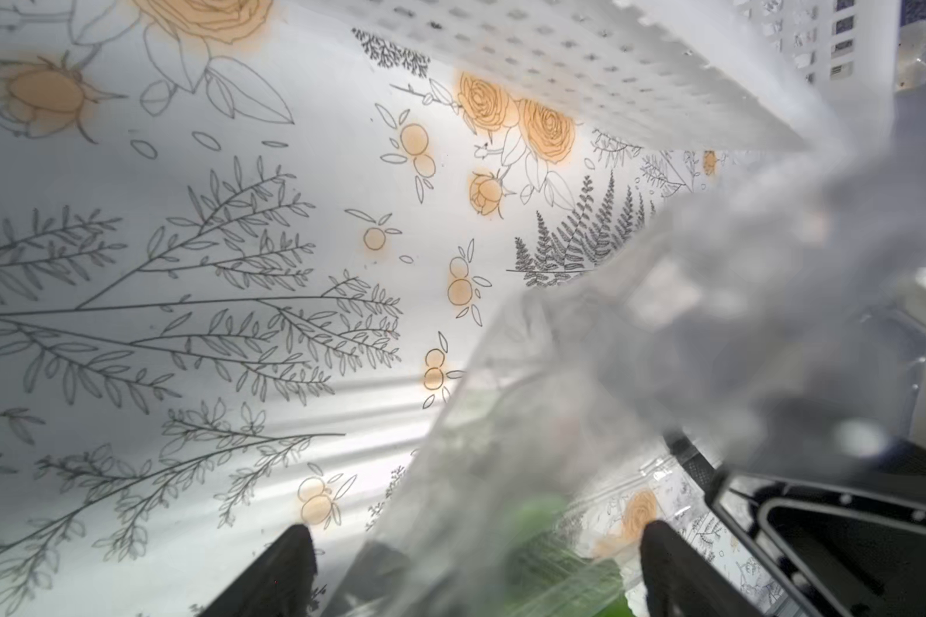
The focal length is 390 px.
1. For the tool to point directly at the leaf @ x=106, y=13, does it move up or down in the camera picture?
Up
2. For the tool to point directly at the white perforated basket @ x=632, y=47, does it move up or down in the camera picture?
Up
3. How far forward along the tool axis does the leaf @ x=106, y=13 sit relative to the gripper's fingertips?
~6.6 centimetres
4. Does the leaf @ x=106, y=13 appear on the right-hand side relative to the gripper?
No
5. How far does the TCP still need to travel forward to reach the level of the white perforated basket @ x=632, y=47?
~7.2 centimetres
